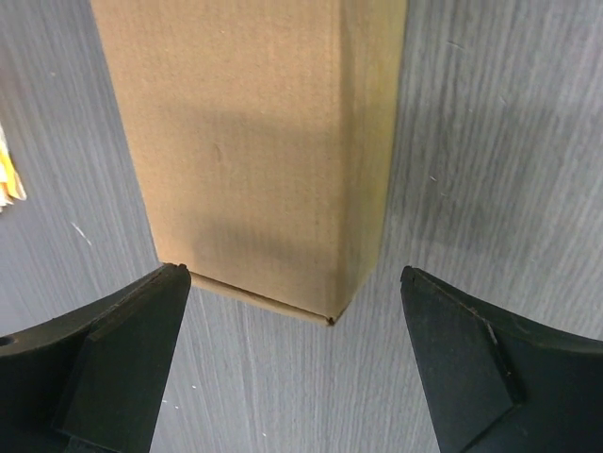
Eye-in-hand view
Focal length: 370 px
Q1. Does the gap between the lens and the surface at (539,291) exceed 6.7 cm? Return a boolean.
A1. True

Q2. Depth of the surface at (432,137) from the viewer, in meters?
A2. That's 0.145 m.

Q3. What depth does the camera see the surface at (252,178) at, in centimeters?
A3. The camera is 12.8 cm from the surface at (252,178).

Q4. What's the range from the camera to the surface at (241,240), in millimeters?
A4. Estimated at 144 mm.

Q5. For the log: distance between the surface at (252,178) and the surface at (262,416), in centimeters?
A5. Somewhere around 23.9 cm.

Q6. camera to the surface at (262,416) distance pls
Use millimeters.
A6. I'd say 297 mm.

